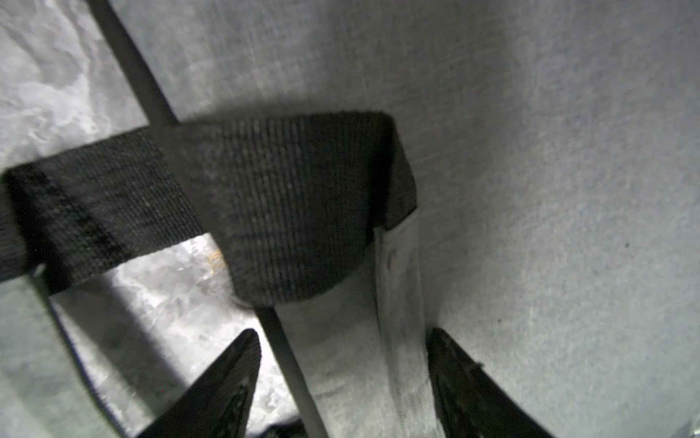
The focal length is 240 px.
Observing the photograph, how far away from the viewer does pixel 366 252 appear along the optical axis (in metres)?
0.09

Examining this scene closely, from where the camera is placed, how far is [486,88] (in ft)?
0.25

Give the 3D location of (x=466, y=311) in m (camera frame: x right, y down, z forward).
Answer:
(0.051, 0.040, 0.104)

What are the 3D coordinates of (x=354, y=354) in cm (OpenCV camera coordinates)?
(0.3, 5.6, 10.2)

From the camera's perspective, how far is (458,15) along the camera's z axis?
7.1 centimetres

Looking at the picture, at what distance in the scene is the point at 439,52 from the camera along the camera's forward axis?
73 millimetres

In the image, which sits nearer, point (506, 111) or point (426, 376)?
point (506, 111)

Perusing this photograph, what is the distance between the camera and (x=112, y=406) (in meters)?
0.10

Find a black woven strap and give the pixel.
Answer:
[265,205]

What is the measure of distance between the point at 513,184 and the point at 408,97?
0.05m

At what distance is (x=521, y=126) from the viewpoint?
3.24 inches

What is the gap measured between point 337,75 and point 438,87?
32mm

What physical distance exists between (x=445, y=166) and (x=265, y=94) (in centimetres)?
6.2

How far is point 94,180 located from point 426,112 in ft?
0.34

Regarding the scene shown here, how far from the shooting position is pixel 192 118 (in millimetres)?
71

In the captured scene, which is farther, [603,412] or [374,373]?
[603,412]

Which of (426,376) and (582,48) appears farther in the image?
(426,376)

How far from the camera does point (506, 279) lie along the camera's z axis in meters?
0.10
